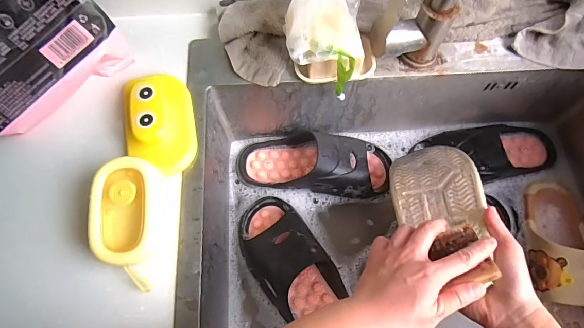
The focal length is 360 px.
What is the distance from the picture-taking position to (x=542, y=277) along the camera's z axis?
0.49 metres

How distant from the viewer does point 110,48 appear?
0.43 metres

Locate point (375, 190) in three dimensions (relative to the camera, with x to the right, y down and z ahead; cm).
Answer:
(12.8, 4.1, 54.9)

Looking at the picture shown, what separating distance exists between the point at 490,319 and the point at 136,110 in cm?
41.2

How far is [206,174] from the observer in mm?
415

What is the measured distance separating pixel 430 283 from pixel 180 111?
0.32 meters

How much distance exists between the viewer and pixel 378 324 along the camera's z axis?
0.958 ft

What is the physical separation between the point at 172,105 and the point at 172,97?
1.0cm

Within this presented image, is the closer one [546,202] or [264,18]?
[264,18]

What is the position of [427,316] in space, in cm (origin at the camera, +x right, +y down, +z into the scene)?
(11.2, 12.7, 29.6)

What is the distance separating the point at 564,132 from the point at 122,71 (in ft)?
2.21

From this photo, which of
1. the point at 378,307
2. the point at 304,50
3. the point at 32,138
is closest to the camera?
the point at 378,307

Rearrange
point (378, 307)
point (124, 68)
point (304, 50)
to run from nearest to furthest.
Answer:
point (378, 307) → point (304, 50) → point (124, 68)

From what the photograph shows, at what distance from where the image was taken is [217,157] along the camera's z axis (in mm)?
488

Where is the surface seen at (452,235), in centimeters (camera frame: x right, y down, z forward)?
(15.8, 7.0, 35.2)

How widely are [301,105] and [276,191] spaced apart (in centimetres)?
13.8

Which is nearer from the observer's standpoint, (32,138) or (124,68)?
(32,138)

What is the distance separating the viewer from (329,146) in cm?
52.3

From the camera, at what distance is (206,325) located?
37.4 centimetres

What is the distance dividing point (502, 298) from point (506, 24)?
0.35m

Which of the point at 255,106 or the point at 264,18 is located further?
the point at 255,106

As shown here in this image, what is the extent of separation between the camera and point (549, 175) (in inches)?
22.07

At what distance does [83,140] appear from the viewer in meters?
0.43
